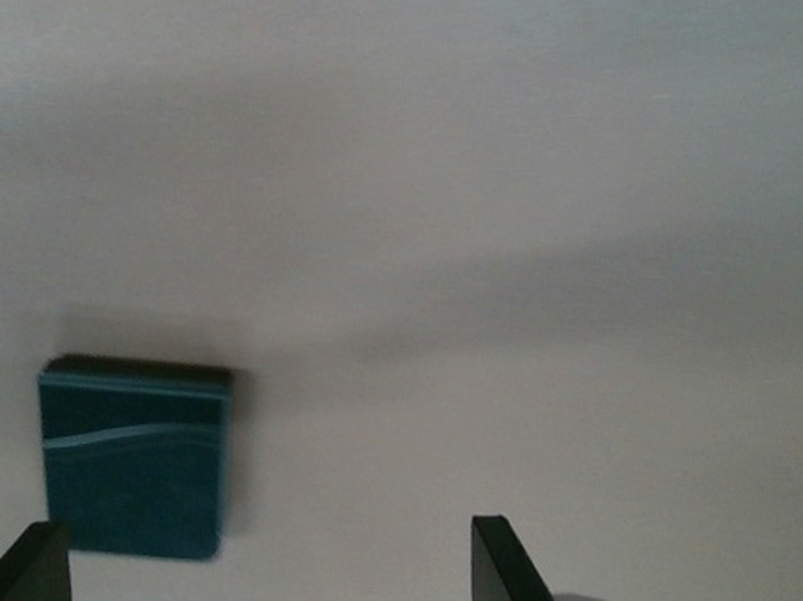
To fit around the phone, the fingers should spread 7 cm.
